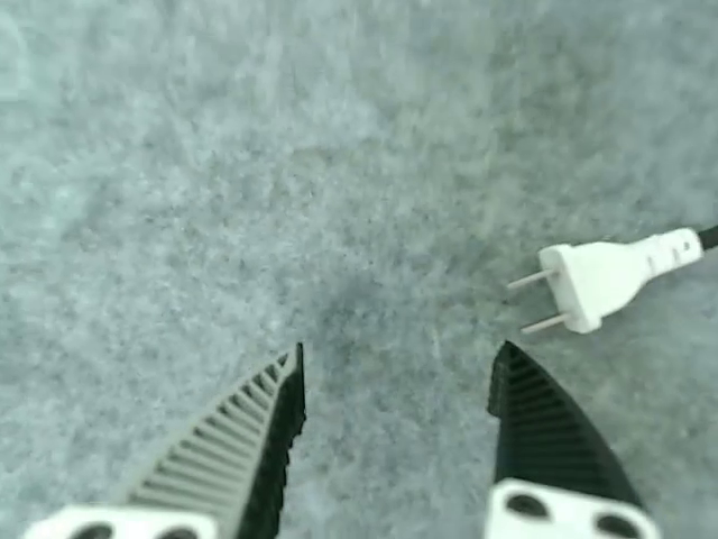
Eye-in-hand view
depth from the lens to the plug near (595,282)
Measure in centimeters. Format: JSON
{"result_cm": 13.2}
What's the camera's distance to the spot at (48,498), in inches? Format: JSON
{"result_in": 5.4}
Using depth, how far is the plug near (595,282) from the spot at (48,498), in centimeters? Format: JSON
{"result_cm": 15.6}
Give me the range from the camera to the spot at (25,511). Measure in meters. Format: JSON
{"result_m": 0.135}
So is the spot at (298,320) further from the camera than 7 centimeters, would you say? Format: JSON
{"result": true}
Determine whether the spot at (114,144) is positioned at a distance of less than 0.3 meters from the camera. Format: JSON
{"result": true}
